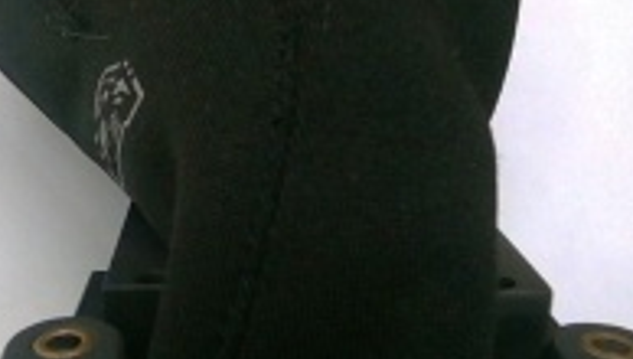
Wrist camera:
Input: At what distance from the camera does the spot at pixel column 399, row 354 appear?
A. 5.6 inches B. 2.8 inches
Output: B
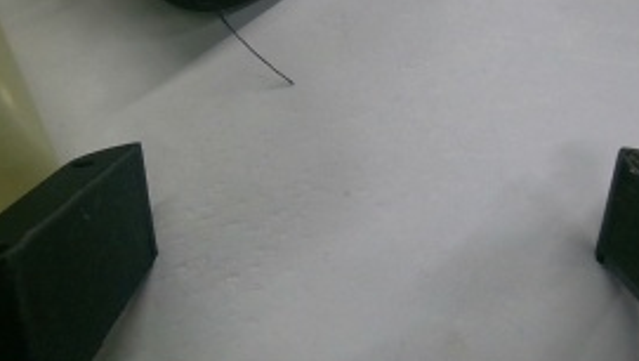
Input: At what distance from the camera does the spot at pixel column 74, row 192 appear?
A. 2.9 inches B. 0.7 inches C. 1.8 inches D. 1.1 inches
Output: A
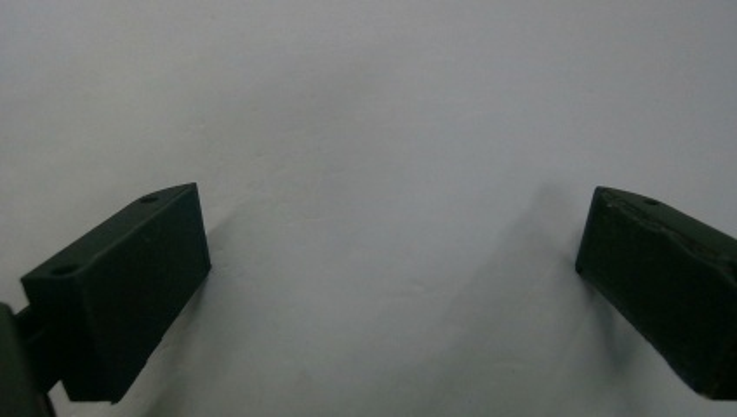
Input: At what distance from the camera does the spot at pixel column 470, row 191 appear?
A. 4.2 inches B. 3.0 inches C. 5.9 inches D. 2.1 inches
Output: A
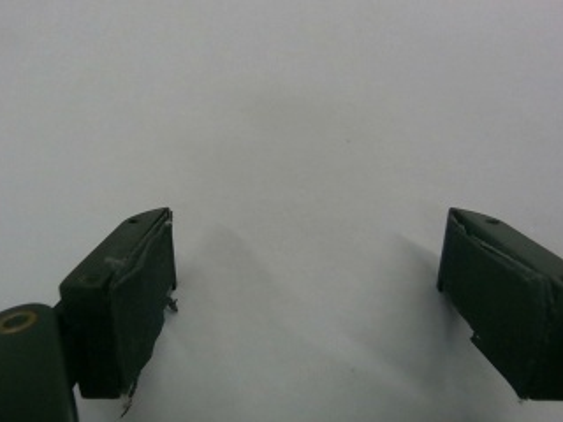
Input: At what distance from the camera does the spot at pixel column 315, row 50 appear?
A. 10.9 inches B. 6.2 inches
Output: B
